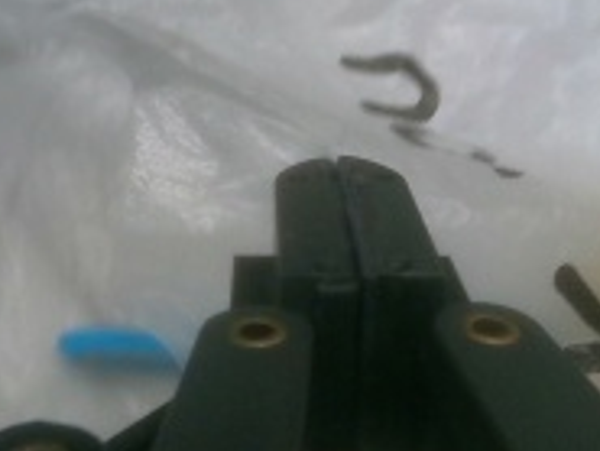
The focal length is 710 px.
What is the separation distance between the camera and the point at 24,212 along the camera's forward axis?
0.223 meters

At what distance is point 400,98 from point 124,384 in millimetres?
134

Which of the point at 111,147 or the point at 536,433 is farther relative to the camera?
the point at 111,147

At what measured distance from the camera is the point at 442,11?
0.911 feet

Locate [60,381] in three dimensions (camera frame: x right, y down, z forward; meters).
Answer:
(-0.065, 0.042, 0.193)

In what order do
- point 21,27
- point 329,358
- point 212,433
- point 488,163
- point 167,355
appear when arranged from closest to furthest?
point 212,433
point 329,358
point 167,355
point 488,163
point 21,27

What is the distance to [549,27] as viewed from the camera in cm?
26.9

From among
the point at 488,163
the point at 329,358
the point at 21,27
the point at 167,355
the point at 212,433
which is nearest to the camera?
the point at 212,433

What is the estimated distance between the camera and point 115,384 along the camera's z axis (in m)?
0.193

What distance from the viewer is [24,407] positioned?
18.9cm

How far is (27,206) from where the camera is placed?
224 millimetres

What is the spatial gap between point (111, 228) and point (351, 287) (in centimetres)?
15.5

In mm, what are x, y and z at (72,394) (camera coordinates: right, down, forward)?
(-61, 45, 191)

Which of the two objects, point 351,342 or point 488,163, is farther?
point 488,163

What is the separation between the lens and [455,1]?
0.921 ft

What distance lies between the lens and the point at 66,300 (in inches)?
8.12

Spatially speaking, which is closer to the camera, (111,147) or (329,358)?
(329,358)

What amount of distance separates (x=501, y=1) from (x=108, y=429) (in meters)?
0.215

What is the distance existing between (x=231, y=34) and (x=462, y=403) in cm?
22.7

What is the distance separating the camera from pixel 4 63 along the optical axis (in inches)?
10.26

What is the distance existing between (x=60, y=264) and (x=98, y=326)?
2.6 cm

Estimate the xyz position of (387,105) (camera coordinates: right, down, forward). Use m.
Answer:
(0.031, -0.043, 0.248)

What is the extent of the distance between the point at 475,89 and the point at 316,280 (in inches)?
7.57
